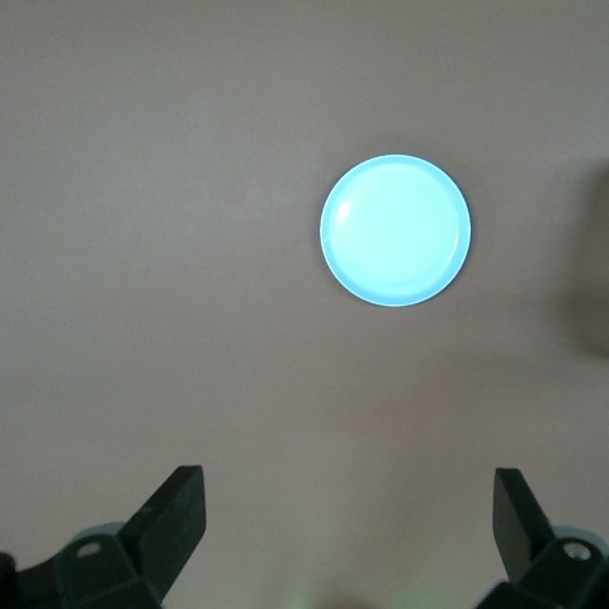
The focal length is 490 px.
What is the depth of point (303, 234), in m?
0.629
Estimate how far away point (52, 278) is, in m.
0.644
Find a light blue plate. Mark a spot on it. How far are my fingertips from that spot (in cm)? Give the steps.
Where the fingertips would meet: at (348, 495), depth ≈ 16.4 cm
Light blue plate: at (396, 222), depth ≈ 61.4 cm
Forward = object depth − fingertip depth = 61.4 − 16.4 = 45.0 cm
Right of the fingertips ≈ 3.1 cm
Down from the fingertips ≈ -17.1 cm
Straight-line distance = √(forward² + right² + down²) = √(45.0² + 3.1² + (-17.1)²) = 48.2 cm
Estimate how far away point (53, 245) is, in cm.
63.8
